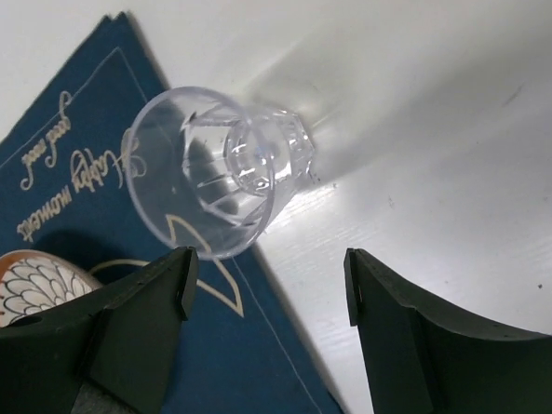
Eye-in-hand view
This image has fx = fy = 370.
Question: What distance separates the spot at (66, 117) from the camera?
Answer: About 12.3 inches

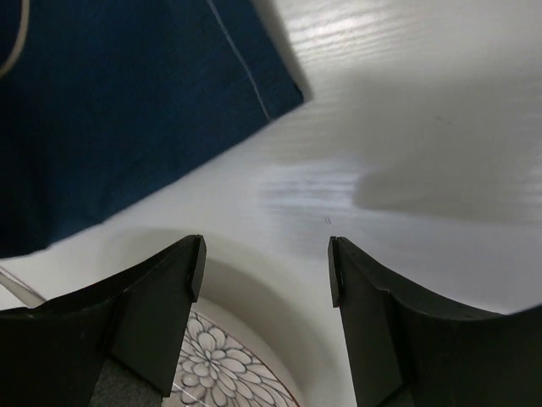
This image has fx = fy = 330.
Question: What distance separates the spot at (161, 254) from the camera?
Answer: About 4.6 inches

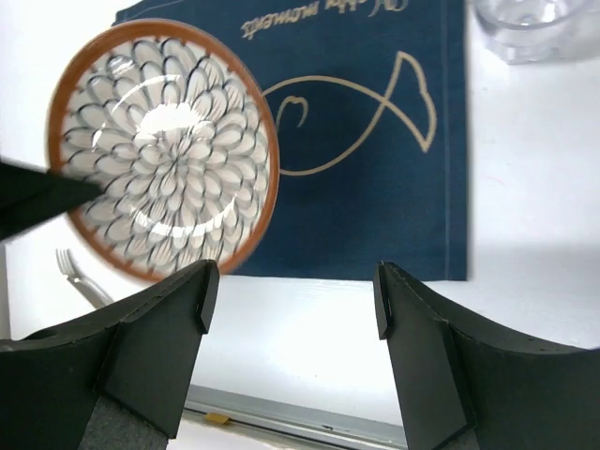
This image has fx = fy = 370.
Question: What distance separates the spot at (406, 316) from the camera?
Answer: About 4.2 inches

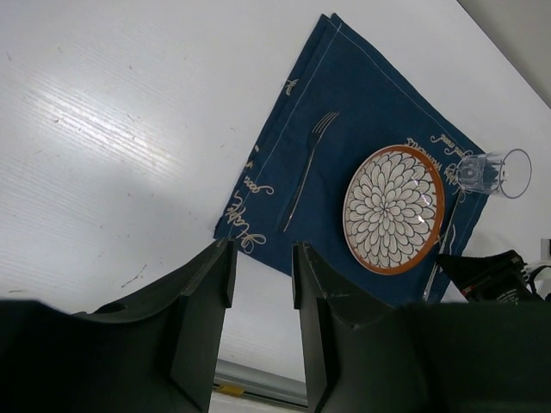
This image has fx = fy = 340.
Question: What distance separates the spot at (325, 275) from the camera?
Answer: About 4.0 inches

